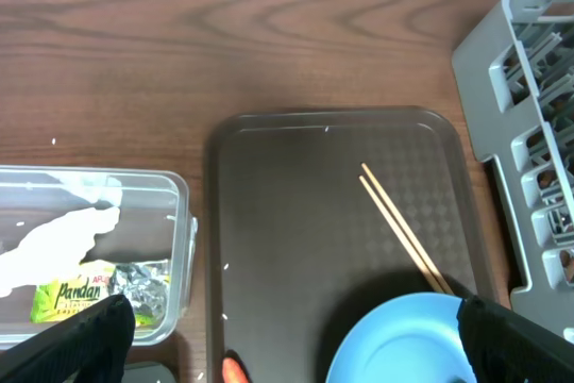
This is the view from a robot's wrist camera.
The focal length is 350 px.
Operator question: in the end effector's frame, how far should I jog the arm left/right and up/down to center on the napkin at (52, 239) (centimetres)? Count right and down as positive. (-23.5, 11.3)
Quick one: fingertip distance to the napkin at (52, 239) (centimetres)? 33.0
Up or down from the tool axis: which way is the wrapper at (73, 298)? down
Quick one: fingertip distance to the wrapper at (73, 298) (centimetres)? 32.3
